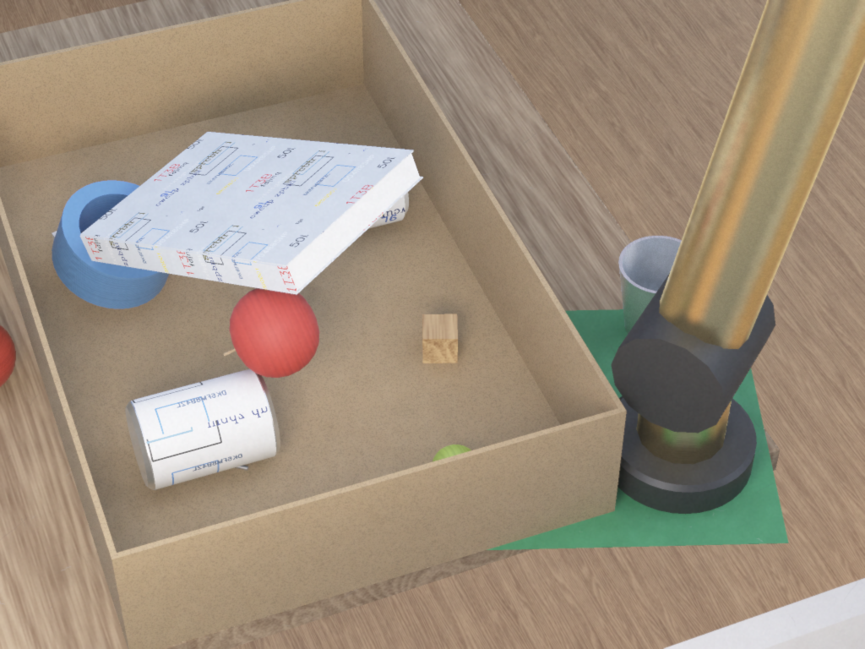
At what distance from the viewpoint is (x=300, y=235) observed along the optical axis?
1.437 m

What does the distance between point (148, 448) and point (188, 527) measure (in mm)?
76

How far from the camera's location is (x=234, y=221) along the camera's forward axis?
1.491 m

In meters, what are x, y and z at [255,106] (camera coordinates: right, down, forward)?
(-0.177, -0.218, 1.835)

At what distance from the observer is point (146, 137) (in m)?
1.804

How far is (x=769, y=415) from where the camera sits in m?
2.793

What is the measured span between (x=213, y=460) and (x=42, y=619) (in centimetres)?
17.9

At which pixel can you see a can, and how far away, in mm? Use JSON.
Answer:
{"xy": [203, 428], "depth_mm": 1443}

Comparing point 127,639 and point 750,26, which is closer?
point 127,639

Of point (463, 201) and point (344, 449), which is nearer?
point (344, 449)

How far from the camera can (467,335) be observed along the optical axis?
161.3 centimetres

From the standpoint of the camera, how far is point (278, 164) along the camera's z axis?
5.102 ft

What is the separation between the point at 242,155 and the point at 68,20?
1.486 ft

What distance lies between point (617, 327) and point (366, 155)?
283mm

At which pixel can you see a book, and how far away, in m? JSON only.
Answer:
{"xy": [252, 209], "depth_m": 1.498}

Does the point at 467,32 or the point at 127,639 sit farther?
the point at 467,32

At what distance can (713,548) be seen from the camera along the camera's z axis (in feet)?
8.572

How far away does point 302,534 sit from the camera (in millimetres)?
1350

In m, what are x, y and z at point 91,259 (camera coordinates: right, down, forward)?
(-0.293, -0.056, 1.572)
